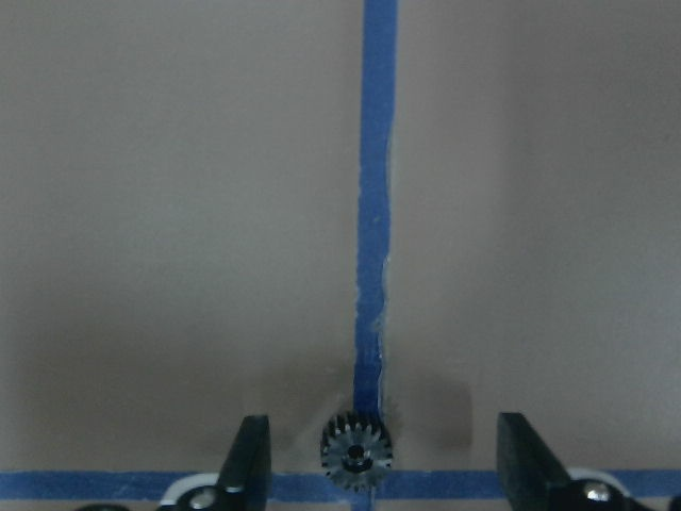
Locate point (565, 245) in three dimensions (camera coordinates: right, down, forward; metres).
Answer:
(0.069, -0.004, 0.153)

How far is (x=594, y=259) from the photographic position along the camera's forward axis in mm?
154

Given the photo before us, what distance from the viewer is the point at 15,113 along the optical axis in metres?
0.14

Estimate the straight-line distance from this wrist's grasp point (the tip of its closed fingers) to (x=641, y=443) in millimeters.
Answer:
85

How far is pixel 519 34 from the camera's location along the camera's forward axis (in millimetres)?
146

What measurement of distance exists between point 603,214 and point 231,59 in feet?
0.40

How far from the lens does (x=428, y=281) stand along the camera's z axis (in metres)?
0.15

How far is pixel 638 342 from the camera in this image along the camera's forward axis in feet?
0.52

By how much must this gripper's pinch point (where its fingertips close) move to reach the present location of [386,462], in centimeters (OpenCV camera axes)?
(0.1, 0.5, -0.9)

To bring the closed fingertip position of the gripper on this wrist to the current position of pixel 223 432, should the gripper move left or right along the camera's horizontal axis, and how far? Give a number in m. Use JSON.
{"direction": "left", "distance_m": 0.050}

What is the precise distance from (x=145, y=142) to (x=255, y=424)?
0.294ft

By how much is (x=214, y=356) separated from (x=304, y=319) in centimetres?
3.1

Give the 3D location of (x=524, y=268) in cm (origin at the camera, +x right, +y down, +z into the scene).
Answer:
(5.6, 0.4, 15.4)

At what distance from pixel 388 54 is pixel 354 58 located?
1.0 cm

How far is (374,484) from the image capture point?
0.15m

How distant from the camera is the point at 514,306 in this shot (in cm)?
15.5

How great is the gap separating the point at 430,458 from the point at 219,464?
0.222 ft

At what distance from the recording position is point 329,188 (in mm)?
150

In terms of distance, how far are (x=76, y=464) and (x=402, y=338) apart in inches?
4.40

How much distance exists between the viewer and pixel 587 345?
0.16 meters

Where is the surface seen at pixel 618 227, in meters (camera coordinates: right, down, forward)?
(0.086, -0.009, 0.153)

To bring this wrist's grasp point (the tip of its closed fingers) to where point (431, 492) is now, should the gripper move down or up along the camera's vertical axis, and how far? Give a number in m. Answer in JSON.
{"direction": "down", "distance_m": 0.019}
